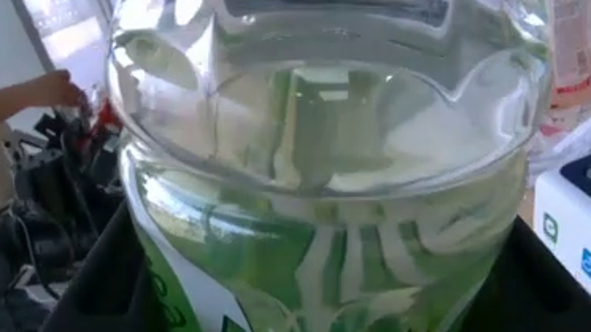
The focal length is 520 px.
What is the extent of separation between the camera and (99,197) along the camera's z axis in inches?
18.84

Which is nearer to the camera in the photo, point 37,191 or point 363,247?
point 363,247

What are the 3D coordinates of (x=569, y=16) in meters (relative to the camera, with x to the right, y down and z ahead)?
(0.271, -0.148, 0.532)

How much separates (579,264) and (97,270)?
32.6 centimetres

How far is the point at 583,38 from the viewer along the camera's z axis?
1.773 feet

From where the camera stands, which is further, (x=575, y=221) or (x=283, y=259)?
(x=575, y=221)

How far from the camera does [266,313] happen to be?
0.08m

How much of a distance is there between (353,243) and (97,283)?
0.04 meters

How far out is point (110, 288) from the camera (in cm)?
8.5

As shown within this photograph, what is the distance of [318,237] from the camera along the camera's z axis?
7.1 cm

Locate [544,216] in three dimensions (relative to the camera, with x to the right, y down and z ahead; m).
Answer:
(0.171, 0.035, 0.367)

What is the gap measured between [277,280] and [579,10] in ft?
1.84

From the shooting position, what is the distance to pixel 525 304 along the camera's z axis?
0.274 ft

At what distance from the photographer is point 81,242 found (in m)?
0.47

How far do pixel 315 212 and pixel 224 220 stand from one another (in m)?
0.01

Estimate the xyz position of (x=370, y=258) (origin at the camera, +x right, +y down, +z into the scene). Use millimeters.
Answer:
(10, 13, 73)

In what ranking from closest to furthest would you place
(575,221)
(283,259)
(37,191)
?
(283,259) < (575,221) < (37,191)

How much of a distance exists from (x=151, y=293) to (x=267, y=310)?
0.073 ft

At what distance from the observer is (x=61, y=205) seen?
472 millimetres

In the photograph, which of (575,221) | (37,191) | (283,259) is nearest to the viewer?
(283,259)

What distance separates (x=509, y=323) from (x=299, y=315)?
0.108 ft

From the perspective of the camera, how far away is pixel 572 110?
22.02 inches
